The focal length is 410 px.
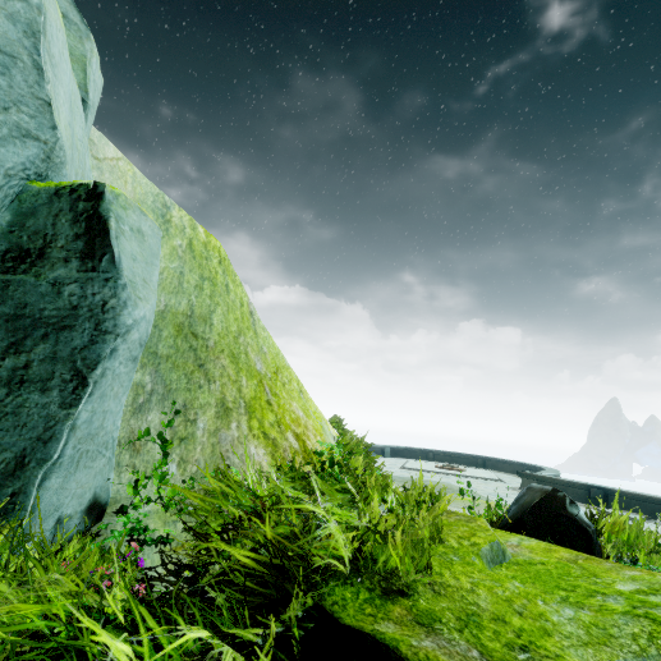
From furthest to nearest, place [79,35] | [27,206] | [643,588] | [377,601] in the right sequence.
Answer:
1. [79,35]
2. [27,206]
3. [643,588]
4. [377,601]

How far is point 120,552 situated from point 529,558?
2944mm

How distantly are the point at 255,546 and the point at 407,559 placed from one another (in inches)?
33.0

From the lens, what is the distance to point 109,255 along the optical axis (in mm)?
3365

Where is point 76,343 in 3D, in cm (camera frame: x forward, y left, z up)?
(311, 188, -11)

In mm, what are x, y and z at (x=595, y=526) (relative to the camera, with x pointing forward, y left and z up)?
(3132, -2152, -1597)

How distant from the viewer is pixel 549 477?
1835 cm

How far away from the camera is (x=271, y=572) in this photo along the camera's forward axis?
1.71 meters

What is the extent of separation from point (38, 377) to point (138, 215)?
1.69 m

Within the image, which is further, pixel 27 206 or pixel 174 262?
pixel 174 262

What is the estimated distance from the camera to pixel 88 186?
11.5 feet

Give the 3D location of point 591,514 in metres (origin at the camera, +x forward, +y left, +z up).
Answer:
(3.23, -2.18, -1.55)

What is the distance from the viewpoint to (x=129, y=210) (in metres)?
3.77

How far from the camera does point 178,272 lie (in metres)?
5.83

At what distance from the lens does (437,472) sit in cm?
2260

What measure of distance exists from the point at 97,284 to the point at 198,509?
196 centimetres

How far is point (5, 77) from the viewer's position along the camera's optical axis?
125 inches

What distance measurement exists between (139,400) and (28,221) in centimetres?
199

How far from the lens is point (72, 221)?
3385mm

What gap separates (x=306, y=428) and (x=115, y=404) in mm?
3147

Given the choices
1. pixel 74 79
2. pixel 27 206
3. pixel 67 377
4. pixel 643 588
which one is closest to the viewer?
pixel 643 588

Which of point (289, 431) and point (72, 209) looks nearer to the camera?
point (72, 209)

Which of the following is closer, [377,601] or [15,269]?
[377,601]
